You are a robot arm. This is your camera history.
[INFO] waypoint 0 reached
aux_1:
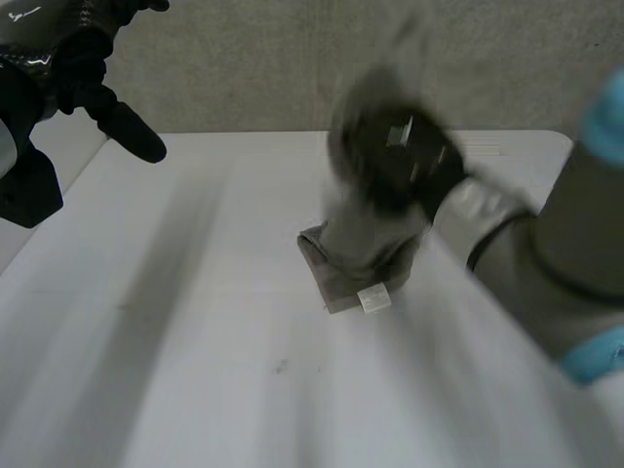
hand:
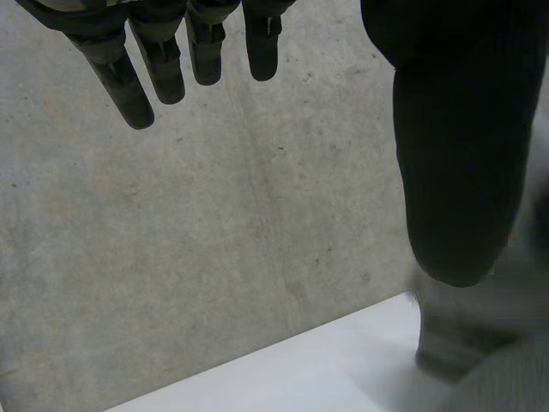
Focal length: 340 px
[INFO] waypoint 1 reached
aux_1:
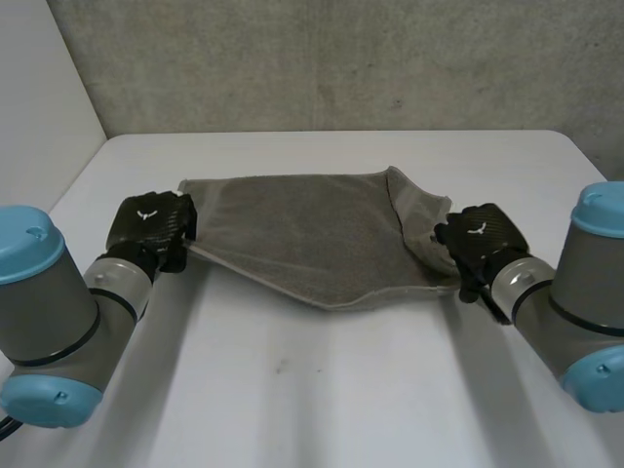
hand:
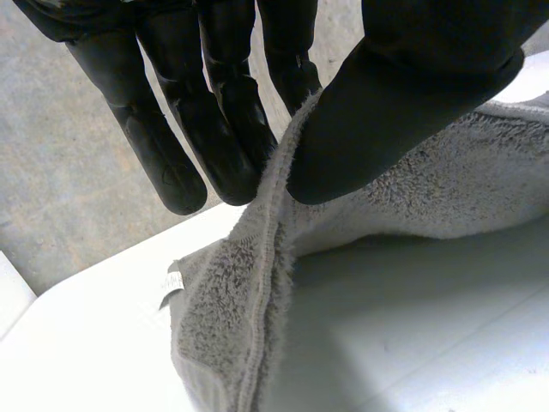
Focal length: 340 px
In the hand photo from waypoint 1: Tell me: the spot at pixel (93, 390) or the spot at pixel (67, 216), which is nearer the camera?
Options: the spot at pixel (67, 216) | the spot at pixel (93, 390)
the spot at pixel (93, 390)
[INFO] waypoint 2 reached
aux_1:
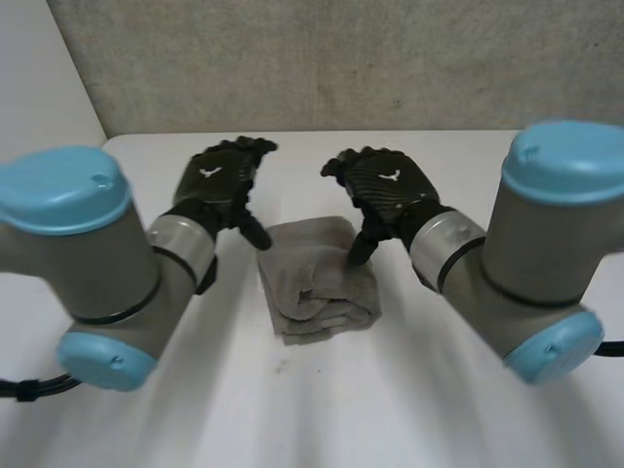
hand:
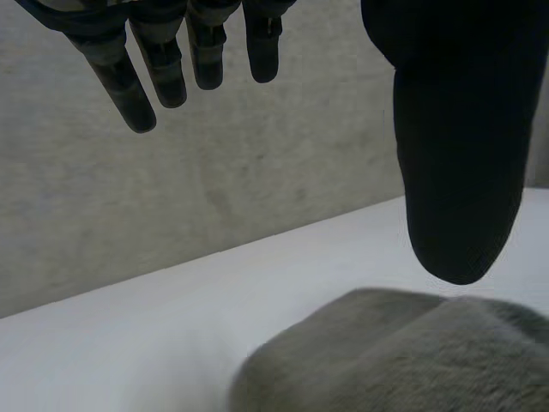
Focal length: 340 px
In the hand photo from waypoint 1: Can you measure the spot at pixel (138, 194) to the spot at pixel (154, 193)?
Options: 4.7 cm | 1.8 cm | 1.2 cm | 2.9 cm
2.9 cm
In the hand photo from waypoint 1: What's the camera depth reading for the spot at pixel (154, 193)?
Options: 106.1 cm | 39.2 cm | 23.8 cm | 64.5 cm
64.5 cm
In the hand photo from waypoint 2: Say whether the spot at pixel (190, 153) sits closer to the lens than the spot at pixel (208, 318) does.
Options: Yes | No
No
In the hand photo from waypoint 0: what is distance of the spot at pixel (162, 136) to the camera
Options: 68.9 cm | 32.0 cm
68.9 cm
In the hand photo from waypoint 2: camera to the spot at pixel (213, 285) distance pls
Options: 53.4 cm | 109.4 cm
53.4 cm
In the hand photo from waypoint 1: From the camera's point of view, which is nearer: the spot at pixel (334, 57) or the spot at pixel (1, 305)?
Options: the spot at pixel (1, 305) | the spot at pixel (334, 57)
the spot at pixel (1, 305)
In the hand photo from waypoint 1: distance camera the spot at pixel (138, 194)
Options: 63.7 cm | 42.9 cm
63.7 cm
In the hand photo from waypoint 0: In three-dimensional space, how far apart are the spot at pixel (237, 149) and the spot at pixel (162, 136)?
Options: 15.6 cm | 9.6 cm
15.6 cm
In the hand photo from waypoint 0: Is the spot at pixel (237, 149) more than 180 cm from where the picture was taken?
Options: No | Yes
No
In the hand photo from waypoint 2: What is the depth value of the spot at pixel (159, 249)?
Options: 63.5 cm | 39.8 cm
63.5 cm
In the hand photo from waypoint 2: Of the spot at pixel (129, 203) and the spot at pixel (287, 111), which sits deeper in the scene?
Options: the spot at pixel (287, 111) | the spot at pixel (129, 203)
the spot at pixel (287, 111)
